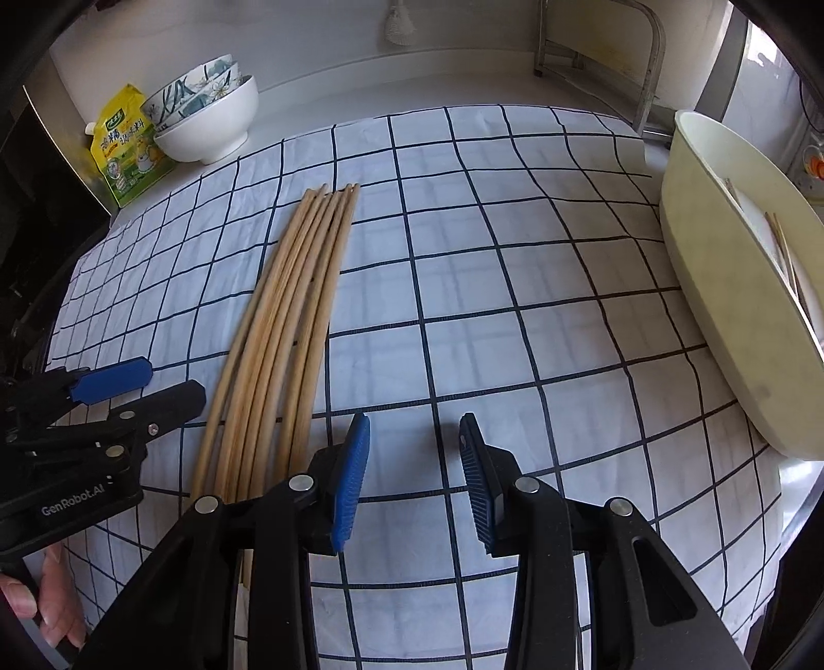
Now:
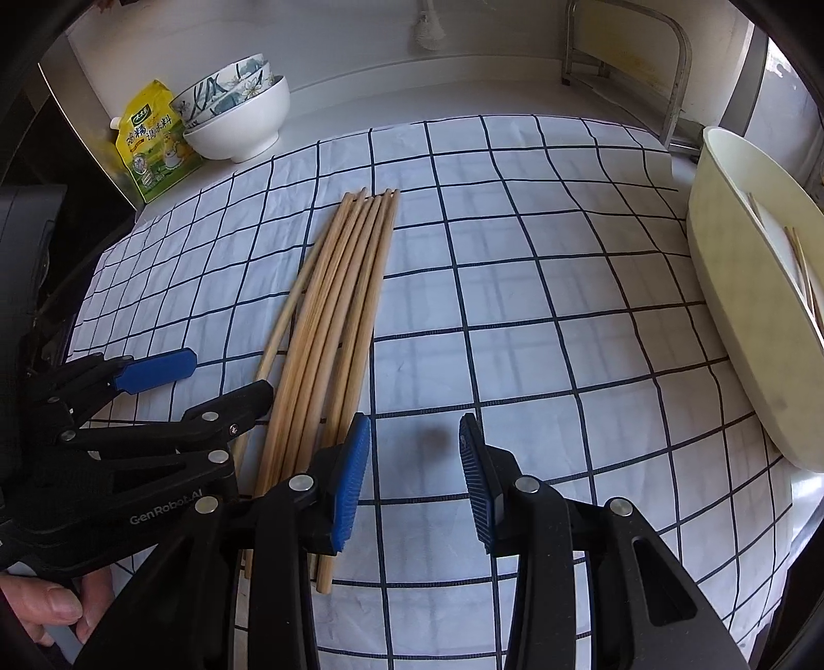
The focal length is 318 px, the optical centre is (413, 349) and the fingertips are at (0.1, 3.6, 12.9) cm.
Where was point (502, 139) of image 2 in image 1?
[466, 130]
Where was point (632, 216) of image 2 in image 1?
[601, 202]
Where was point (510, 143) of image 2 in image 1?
[475, 133]
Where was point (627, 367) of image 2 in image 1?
[595, 357]
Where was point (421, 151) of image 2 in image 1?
[383, 145]
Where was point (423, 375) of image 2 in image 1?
[378, 370]
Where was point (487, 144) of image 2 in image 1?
[451, 135]
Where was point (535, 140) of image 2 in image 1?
[501, 130]
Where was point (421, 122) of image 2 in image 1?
[384, 116]
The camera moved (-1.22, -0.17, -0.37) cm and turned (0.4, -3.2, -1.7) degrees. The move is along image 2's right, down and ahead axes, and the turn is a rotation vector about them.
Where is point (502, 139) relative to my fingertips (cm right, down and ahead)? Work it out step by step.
Match in image 1: (466, 130)
Lens distortion: too large to triangulate
Estimated depth ≈ 19.4 cm
Right of the camera ≈ 6.7 cm
Down from the camera ≈ -15.8 cm
Offset = (right, down, depth) - fingertips = (6.7, -15.8, 19.4) - (0.1, 3.6, 12.9) = (6.6, -19.4, 6.5) cm
If I closed now, would that point be between the fingertips? no
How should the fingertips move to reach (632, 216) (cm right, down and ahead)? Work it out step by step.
Match in image 1: (601, 202)
Lens distortion: too large to triangulate
Estimated depth ≈ 16.1 cm
Right of the camera ≈ 14.7 cm
Down from the camera ≈ -9.0 cm
Offset = (right, down, depth) - fingertips = (14.7, -9.0, 16.1) - (0.1, 3.6, 12.9) = (14.6, -12.6, 3.2) cm
If I closed now, would that point be between the fingertips? no
